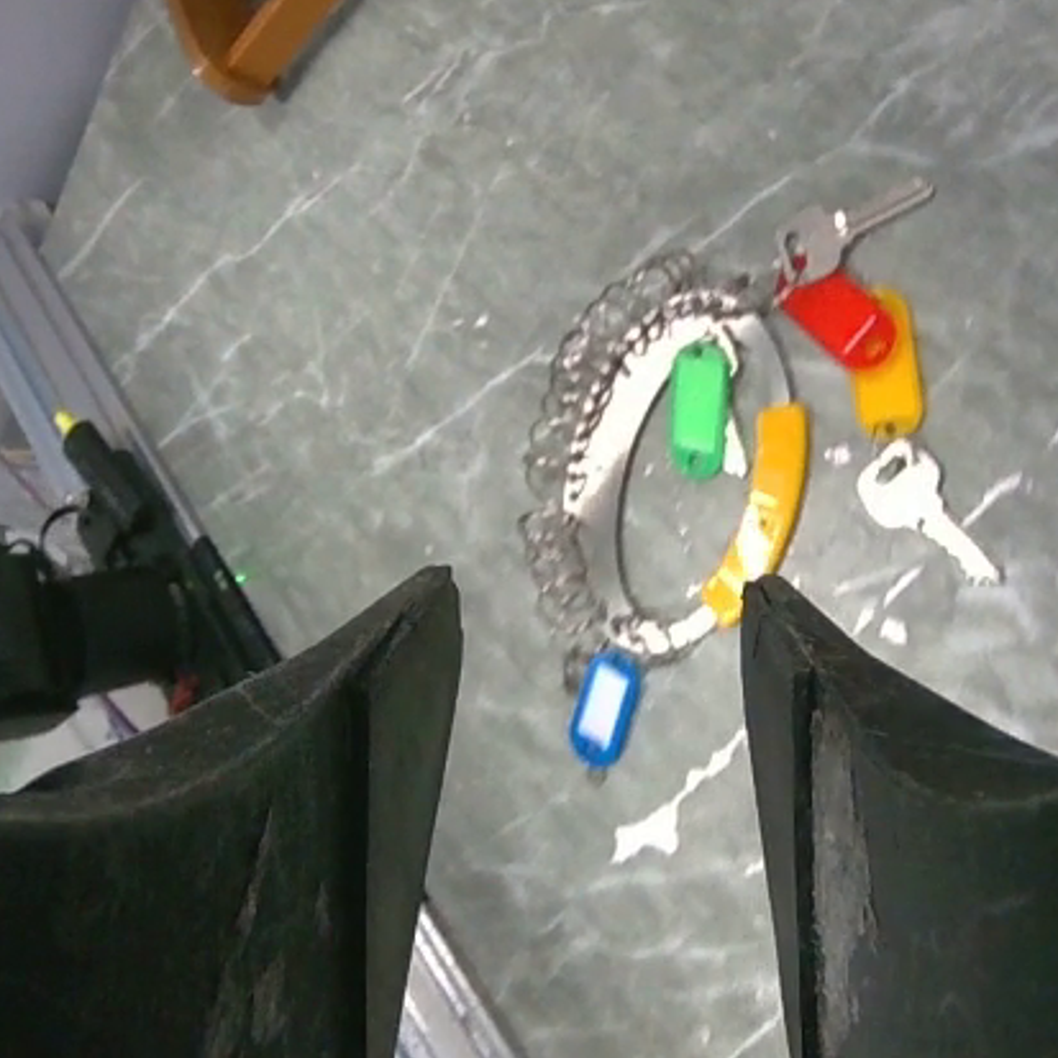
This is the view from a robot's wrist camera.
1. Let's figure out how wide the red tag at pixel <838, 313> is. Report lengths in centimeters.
2.2 cm
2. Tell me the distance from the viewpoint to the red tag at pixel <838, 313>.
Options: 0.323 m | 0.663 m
0.323 m
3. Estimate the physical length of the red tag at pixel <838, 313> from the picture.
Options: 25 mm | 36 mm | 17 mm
36 mm
